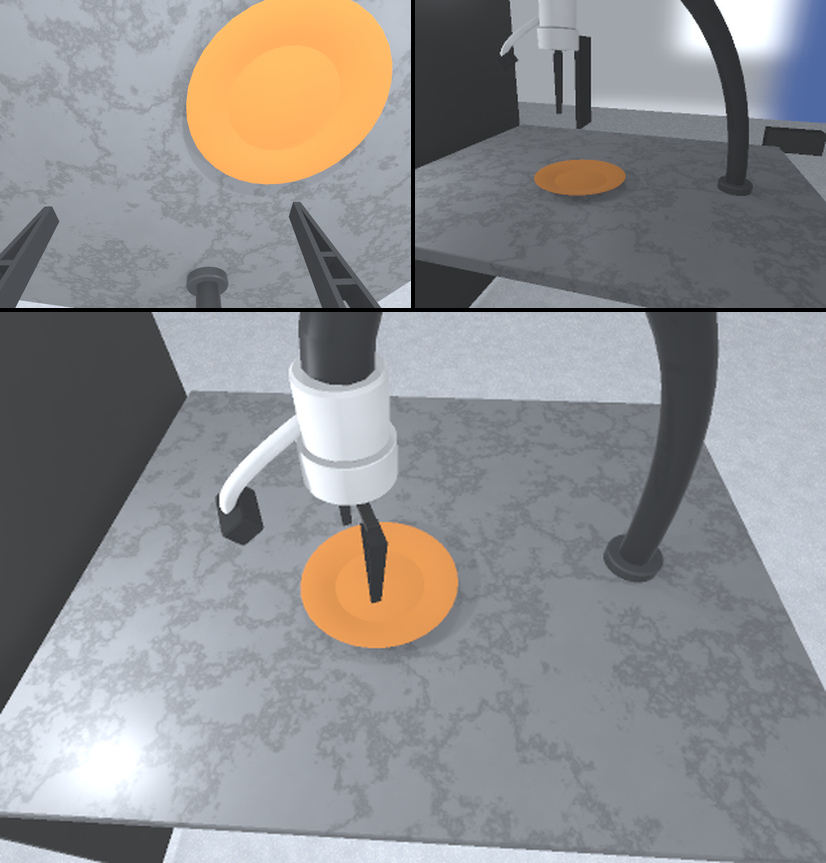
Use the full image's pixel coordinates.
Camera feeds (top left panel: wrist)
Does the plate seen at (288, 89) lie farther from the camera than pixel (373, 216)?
no
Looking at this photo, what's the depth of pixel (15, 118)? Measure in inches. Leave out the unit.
13.0
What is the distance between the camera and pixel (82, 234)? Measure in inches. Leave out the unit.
18.2
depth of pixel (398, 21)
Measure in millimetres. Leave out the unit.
284
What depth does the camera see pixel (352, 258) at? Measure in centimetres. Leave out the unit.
54.5
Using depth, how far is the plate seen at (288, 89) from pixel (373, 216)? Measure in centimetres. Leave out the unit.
31.8
